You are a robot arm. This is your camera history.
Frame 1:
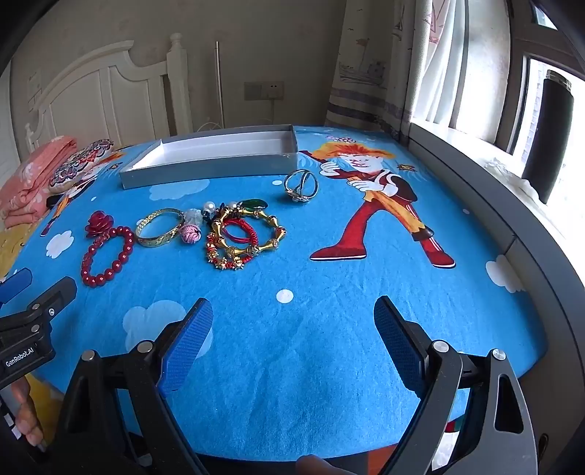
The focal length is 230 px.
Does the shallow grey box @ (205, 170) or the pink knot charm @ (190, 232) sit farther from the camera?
the shallow grey box
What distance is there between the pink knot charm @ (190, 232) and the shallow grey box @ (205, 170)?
13.6 cm
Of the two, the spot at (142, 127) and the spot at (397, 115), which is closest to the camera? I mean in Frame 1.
the spot at (397, 115)
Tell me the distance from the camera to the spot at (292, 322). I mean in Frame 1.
15.0 cm
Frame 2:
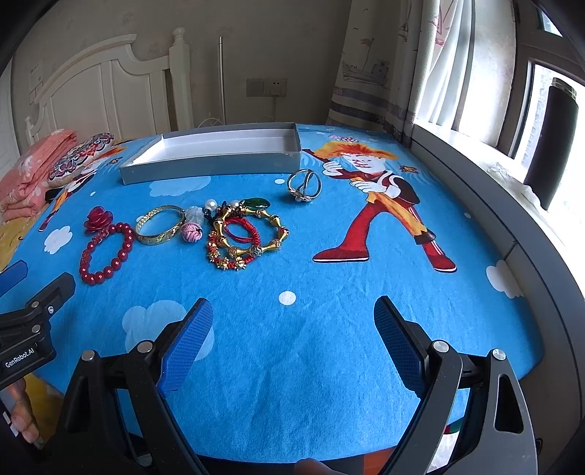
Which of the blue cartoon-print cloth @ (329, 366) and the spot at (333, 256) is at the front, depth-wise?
the blue cartoon-print cloth @ (329, 366)
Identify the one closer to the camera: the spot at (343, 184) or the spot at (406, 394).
the spot at (406, 394)
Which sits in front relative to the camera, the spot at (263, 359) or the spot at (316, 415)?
the spot at (316, 415)
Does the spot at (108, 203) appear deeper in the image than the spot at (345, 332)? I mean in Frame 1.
yep
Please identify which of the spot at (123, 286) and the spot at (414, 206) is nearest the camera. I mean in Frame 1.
the spot at (123, 286)
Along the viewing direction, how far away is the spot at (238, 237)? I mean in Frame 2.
20.5 cm
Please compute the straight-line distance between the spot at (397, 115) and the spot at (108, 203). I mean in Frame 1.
62.1 cm
